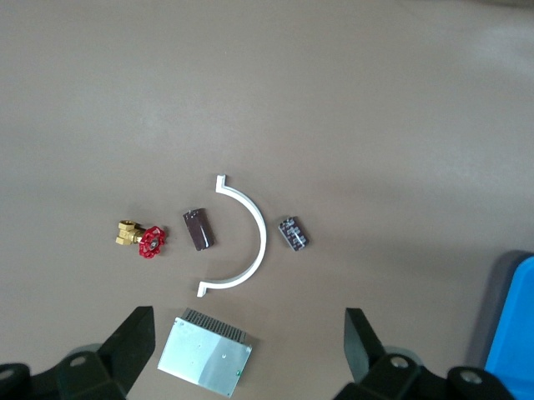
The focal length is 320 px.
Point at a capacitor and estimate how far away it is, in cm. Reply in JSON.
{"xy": [198, 229], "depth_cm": 50.3}
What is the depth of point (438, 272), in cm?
51.3
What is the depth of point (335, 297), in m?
0.53
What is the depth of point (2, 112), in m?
0.51
